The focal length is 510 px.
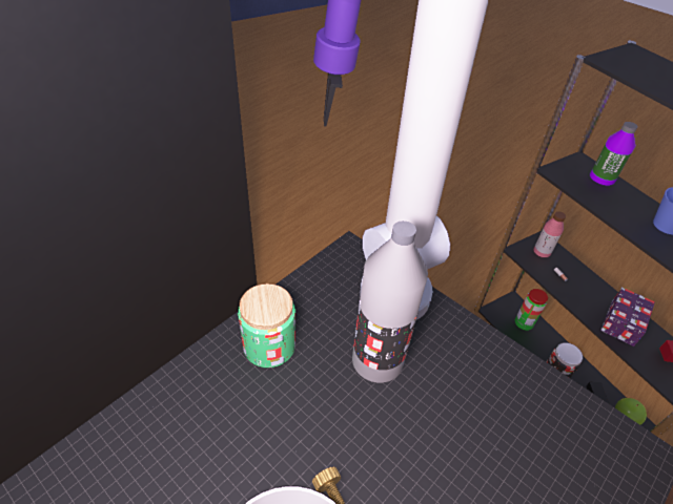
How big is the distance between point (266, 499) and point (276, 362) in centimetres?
24.1

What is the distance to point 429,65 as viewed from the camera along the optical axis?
0.607 m

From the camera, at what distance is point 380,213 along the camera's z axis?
6.709ft

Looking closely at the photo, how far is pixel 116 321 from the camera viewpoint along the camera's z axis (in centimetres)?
122.1

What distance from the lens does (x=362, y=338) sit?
2.563 ft

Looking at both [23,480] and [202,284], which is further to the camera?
[202,284]

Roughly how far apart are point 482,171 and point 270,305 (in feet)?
5.659

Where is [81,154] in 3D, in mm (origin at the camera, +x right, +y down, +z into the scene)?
(-465, -177, 925)

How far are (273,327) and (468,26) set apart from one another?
0.484m

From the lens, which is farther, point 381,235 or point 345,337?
point 345,337

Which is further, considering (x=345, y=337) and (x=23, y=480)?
(x=345, y=337)

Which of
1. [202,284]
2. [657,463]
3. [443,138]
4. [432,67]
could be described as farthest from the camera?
[202,284]

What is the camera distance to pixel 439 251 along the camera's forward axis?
842mm

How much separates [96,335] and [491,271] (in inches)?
44.15

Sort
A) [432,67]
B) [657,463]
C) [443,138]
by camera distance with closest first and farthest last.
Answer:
[432,67] < [443,138] < [657,463]

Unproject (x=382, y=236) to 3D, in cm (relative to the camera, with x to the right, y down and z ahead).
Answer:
(7.3, -2.4, 81.3)

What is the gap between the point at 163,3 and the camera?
0.890 meters

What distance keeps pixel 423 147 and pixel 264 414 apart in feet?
1.539

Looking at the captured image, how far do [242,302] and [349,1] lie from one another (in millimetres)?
492

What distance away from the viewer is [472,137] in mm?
2465

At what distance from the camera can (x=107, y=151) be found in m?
0.962

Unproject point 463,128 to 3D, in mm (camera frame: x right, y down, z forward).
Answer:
(627, -612, 2513)

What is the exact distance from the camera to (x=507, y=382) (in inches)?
33.56
